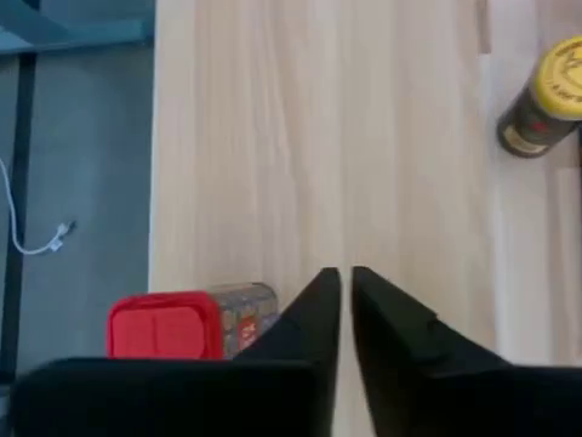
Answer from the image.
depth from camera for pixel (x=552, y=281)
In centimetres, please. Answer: 31 centimetres
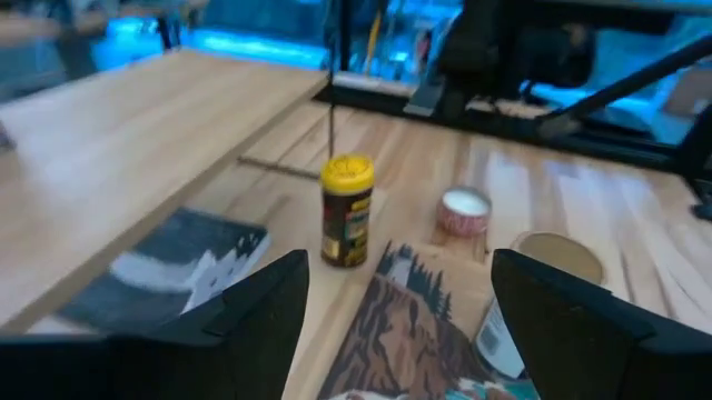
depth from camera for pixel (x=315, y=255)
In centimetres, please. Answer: 38 centimetres
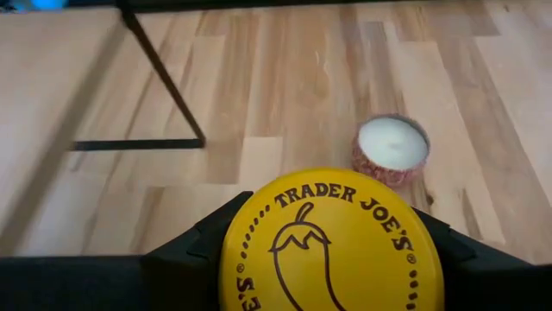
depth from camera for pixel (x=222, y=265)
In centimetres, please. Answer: 6 centimetres
